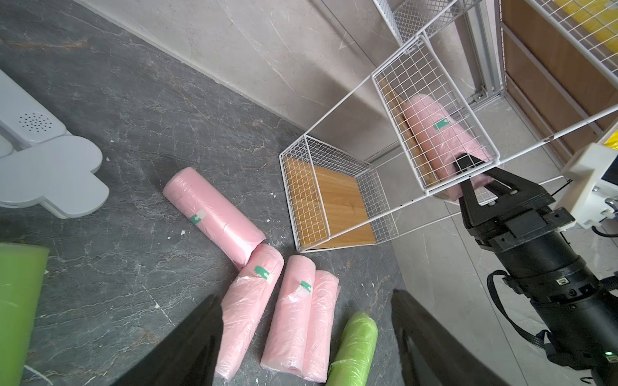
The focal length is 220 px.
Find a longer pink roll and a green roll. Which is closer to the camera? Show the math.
Longer pink roll: at (286, 341), depth ≈ 26.5 cm
Green roll: at (348, 373), depth ≈ 31.2 cm
Depths: 26.5 < 31.2
Answer: longer pink roll
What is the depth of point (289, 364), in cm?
25.1
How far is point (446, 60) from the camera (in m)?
0.53
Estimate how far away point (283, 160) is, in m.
0.46
